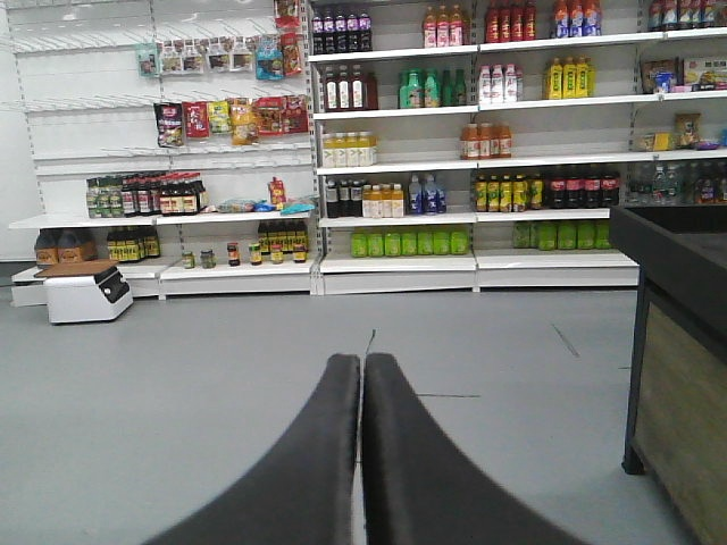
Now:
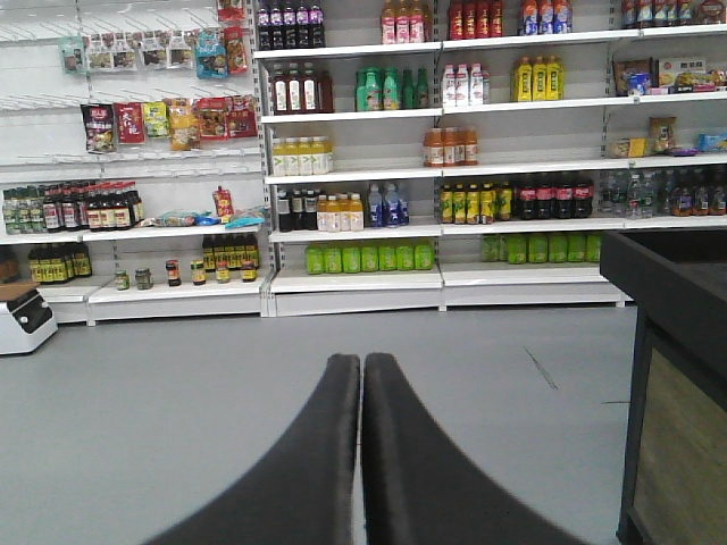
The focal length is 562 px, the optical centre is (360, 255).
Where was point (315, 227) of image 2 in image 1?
[360, 214]
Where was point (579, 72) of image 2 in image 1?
[608, 71]
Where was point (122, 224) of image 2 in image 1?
[190, 209]
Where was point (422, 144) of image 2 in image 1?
[459, 139]
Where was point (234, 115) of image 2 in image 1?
[288, 112]
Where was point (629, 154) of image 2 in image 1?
[654, 148]
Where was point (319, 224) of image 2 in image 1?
[364, 211]
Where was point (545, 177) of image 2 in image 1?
[574, 169]
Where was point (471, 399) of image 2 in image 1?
[501, 363]
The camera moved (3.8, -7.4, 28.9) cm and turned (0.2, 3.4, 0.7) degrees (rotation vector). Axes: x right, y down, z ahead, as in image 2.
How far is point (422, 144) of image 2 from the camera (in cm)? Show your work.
Same point in image 1: (459, 139)
Lens distortion: small
With the camera's turn undone = (459, 139) rotated by (-0.2, -3.4, -0.7) degrees = (423, 141)
Parallax in y = 141 - 144 = -3 px, too small to triangulate
Estimated depth: about 301.9 cm
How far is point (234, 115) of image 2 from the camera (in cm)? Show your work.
Same point in image 1: (288, 112)
Lens distortion: small
With the camera's turn undone = (288, 112) rotated by (-0.2, -3.4, -0.7) degrees = (252, 114)
Parallax in x = 252 - 234 = 18 px
Pixels from centre = 252 - 360 = -108 px
Depth = (focal length * move right - pixels from centre * move ahead) / parallax = (562 * 3.8 - (-108) * 28.9) / 18 = (2135.6 - (-3121.2)) / 18 = 5256.8 / 18 = 292.0 cm
